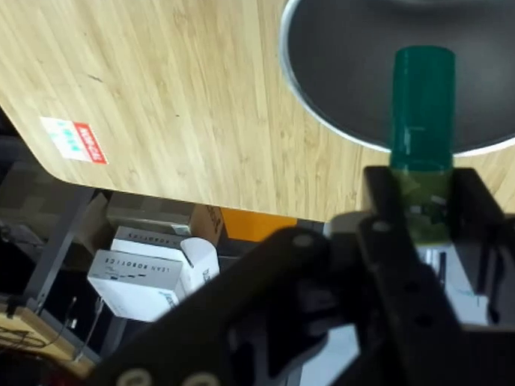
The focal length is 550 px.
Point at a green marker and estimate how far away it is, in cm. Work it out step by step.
Pixel: (424, 75)
Endpoints: (390, 145), (451, 147)
Span in pixels = √((451 - 390)² + (147 - 145)²) = 61 px
Actual span ≈ 1.8 cm
Distance from the camera = focal length × actual span / span in pixels = 550 × 1.8 / 61 = 16.2 cm
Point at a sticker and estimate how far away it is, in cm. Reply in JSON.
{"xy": [71, 133], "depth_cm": 39.5}
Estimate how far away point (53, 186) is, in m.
1.977
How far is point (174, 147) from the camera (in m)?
0.388
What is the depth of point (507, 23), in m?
0.218
